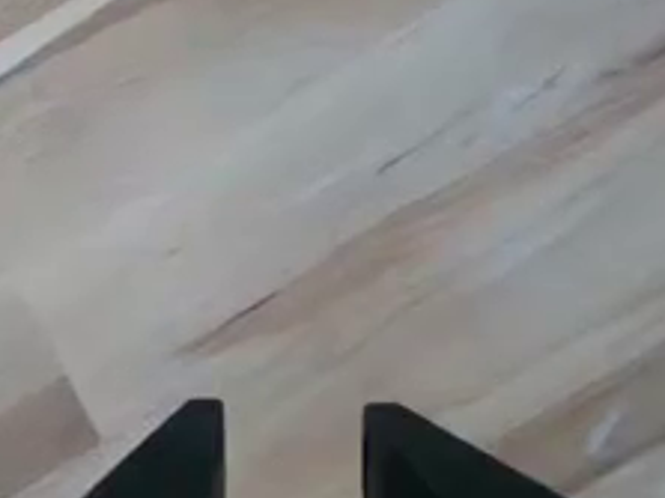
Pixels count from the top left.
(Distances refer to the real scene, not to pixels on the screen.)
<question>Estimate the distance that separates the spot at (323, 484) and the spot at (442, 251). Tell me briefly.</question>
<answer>I get 5.8 centimeters.</answer>
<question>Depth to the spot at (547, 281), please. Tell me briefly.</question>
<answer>Roughly 21.5 centimeters.</answer>
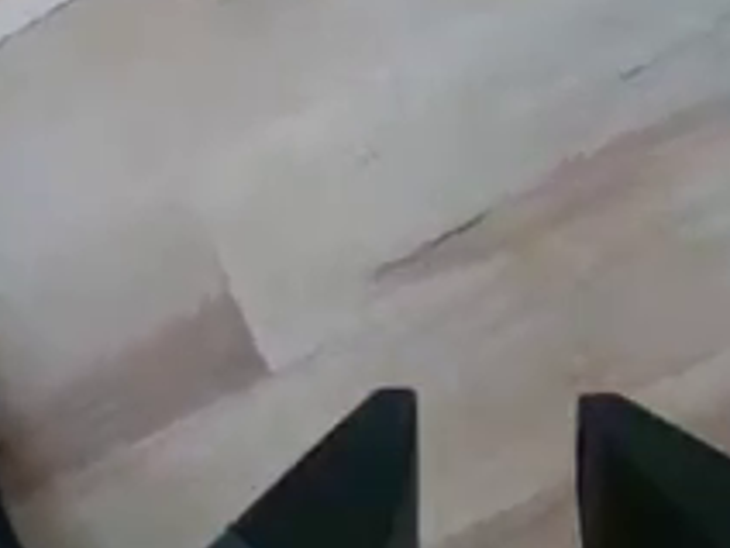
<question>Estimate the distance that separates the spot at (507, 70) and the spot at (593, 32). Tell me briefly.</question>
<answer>I get 1.8 centimeters.</answer>
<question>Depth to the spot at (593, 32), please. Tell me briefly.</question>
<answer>Roughly 21.1 centimeters.</answer>
